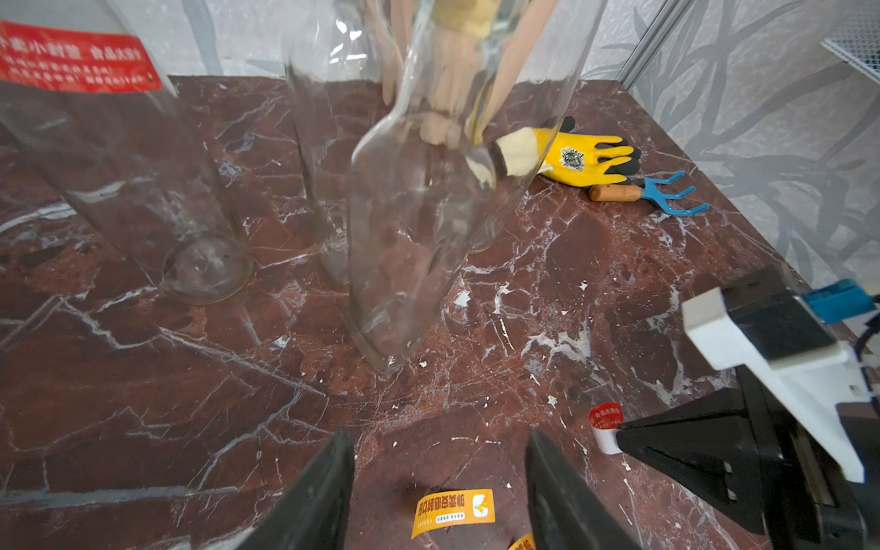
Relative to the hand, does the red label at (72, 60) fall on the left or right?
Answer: left
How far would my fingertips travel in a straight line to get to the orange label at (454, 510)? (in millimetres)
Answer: roughly 181 mm
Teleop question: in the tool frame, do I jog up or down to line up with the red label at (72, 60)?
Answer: up
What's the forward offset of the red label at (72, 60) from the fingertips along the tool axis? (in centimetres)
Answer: roughly 8.1 cm
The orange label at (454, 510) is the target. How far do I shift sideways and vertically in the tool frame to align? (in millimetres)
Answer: right by 12 mm / down by 166 mm
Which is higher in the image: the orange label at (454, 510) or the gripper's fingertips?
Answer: the gripper's fingertips
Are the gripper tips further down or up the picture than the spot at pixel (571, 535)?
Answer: up
